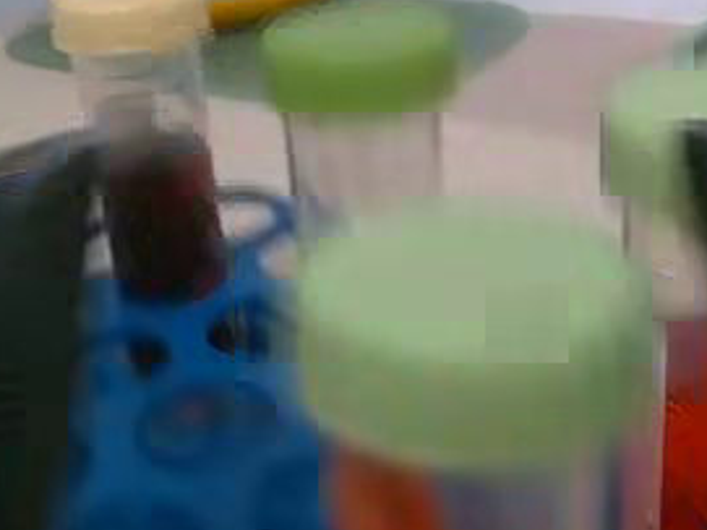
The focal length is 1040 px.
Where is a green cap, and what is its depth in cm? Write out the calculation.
Pixel: (374, 56)
Edge pixels: (264, 57), (457, 57)
Size in the image = 457 − 264 = 193 px
True size ≈ 3.1 cm
Distance from the camera = focal length × true size / size in the image = 1040 × 3.1 / 193 = 16.7 cm
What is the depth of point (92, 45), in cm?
20.8
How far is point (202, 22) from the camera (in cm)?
21.3
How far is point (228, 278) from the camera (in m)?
0.234
